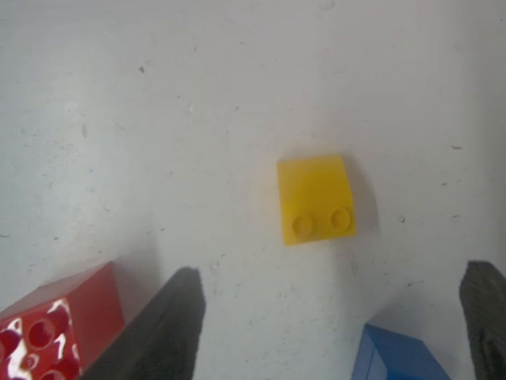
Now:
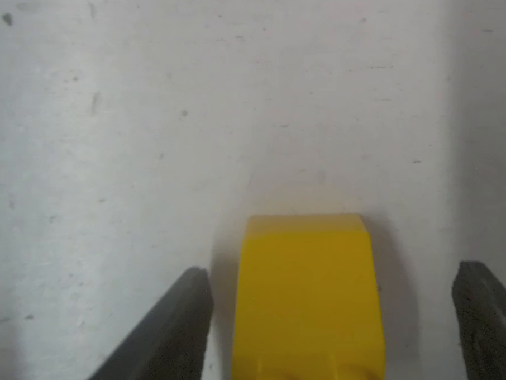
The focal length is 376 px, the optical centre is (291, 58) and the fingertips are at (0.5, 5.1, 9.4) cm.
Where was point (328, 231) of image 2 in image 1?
[319, 157]
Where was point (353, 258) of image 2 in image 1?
[333, 166]
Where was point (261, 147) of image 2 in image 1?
[279, 122]
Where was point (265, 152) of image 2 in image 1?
[282, 125]
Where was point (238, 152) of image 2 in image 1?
[267, 126]
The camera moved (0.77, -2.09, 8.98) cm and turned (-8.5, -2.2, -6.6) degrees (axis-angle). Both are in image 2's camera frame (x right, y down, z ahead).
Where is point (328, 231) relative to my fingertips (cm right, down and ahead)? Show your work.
In image 1: (319, 157)
Lens distortion: small
With the camera's turn undone = (319, 157) rotated by (8.5, 2.2, 6.6) degrees = (324, 103)
Disparity in y = 103 − 231 = -128 px
Pixels from centre = 103 − 58 = 45 px
Depth = (focal length × move down − pixels from centre × move ahead) / disparity = (376 × (-2.09) − 45 × 8.98) / (-128) = (-785.84 − 404.1) / (-128) = -1189.94 / (-128) = 9.3 cm
Right of the camera ≈ 0.9 cm
Down from the camera ≈ 4.0 cm
Offset = (right, down, depth) − fingertips = (0.9, 4.0, 9.3) − (0.5, 5.1, 9.4) = (0.4, -1.1, -0.1) cm
Would the fingertips close on that exact spot? maybe
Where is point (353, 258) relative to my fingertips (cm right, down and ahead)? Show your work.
In image 1: (333, 166)
Lens distortion: small
With the camera's turn undone = (333, 166) rotated by (8.5, 2.2, 6.6) degrees = (337, 113)
Disparity in y = 113 − 258 = -145 px
Pixels from centre = 113 − 58 = 55 px
Depth = (focal length × move down − pixels from centre × move ahead) / disparity = (376 × (-2.09) − 55 × 8.98) / (-145) = (-785.84 − 493.9) / (-145) = -1279.74 / (-145) = 8.8 cm
Right of the camera ≈ 1.4 cm
Down from the camera ≈ 4.4 cm
Offset = (right, down, depth) − fingertips = (1.4, 4.4, 8.8) − (0.5, 5.1, 9.4) = (0.9, -0.7, -0.6) cm
Would the fingertips close on that exact spot? yes
